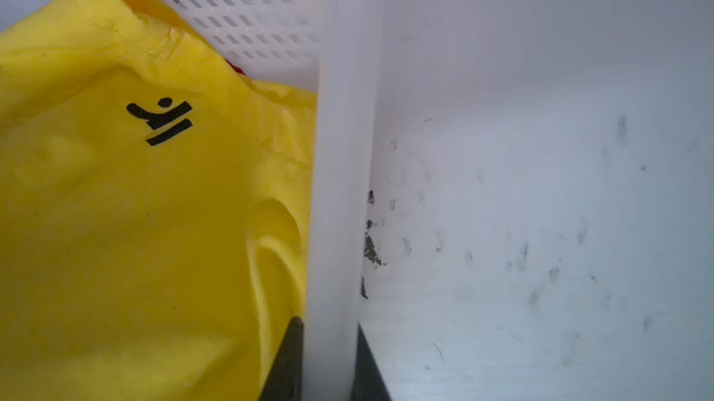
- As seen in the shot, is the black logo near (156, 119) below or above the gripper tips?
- Above
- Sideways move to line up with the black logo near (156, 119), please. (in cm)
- Left: 12.2 cm
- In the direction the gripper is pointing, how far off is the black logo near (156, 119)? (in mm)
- 150 mm
